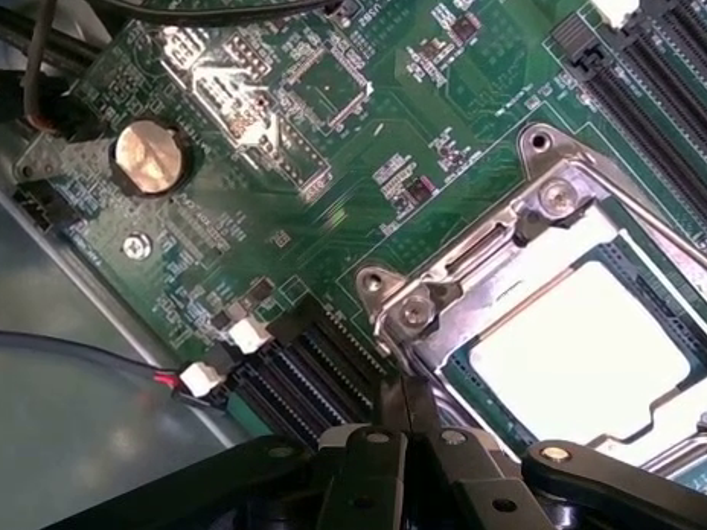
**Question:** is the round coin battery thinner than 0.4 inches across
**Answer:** no

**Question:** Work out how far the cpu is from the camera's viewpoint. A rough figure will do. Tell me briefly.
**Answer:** Around 6 inches.

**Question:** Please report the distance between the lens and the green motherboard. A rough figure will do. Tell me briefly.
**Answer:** Somewhere near 6 inches.

